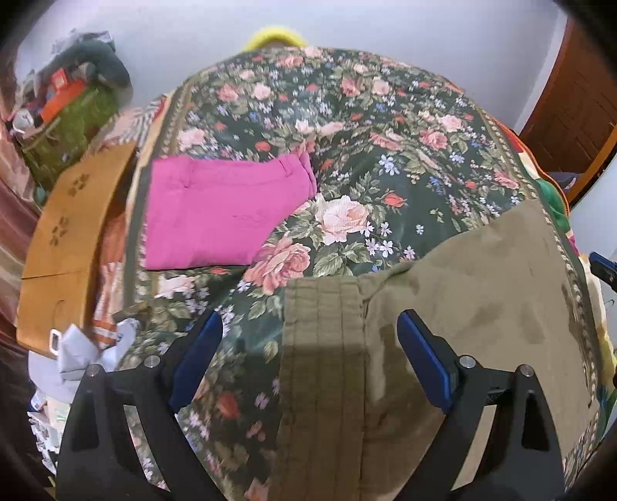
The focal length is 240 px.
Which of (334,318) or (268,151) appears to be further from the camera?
(268,151)

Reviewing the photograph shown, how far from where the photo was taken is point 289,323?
147 mm

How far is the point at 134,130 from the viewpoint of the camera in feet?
1.629

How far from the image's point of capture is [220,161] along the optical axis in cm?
33.3

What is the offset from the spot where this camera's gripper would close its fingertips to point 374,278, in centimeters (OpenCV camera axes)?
(4.8, -1.3, 3.7)

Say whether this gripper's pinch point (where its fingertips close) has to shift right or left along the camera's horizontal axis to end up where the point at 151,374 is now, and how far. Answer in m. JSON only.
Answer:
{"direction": "left", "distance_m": 0.054}

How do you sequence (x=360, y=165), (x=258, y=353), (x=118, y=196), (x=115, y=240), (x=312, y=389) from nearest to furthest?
(x=312, y=389), (x=258, y=353), (x=360, y=165), (x=115, y=240), (x=118, y=196)

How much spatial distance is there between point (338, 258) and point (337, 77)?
17.78 inches

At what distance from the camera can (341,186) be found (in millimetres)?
235

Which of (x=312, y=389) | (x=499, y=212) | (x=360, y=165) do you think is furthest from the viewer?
(x=499, y=212)

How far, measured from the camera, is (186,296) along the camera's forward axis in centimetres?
23.1

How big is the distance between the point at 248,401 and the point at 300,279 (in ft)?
0.341

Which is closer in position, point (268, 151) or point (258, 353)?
point (258, 353)

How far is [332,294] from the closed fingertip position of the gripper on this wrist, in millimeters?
32

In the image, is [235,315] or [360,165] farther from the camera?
[360,165]

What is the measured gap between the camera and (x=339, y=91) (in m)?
0.424

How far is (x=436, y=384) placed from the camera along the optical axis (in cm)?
6.6

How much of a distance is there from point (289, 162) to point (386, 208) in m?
0.185

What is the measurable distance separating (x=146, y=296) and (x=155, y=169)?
19.9 centimetres

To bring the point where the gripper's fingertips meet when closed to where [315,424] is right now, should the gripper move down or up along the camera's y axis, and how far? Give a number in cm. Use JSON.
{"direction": "down", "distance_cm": 6.7}

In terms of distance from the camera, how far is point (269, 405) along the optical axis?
14.7 centimetres

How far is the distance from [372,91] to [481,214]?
358 mm

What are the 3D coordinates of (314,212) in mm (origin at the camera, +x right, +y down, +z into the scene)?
(5, -36, 229)

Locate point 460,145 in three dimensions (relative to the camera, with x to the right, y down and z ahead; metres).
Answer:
(0.282, -0.193, 0.348)

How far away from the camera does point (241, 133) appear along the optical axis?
0.372 meters

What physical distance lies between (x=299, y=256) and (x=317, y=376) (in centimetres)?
10.8

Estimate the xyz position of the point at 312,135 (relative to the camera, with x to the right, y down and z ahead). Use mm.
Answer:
(5, -208, 402)
